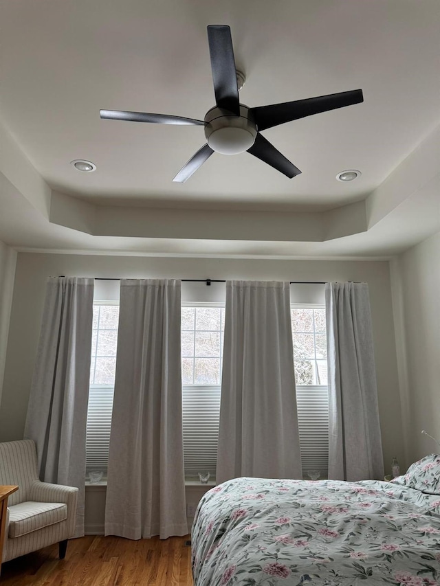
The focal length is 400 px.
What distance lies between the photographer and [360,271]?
4.36 metres

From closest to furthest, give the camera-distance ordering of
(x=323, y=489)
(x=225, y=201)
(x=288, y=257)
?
(x=323, y=489) → (x=225, y=201) → (x=288, y=257)

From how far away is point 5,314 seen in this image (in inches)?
155

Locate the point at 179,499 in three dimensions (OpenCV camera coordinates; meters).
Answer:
(-0.37, 1.91, 3.69)

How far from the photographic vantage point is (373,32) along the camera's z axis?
180 cm

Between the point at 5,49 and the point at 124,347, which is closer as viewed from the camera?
the point at 5,49

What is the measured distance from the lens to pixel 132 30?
1.79 meters

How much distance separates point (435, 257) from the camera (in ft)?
11.7

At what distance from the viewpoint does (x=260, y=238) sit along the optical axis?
3811 millimetres

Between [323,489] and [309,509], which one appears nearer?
[309,509]

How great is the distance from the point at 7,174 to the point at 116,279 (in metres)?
1.73

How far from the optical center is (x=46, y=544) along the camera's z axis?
302cm

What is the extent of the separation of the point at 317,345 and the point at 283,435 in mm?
1025

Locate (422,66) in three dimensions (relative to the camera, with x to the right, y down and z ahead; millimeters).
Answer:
(1014, -1133, 1999)

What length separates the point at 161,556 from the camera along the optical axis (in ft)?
10.6

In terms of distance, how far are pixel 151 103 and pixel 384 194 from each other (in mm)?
1953

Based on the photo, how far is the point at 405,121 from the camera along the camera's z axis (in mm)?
2432

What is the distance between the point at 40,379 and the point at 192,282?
1.76 m

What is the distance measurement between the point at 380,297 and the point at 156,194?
2.60 m

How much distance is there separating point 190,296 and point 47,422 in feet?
5.97

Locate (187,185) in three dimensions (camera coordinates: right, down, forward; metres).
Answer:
(-0.27, -0.89, 3.30)

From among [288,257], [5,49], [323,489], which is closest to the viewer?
[5,49]

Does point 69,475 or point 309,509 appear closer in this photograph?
point 309,509
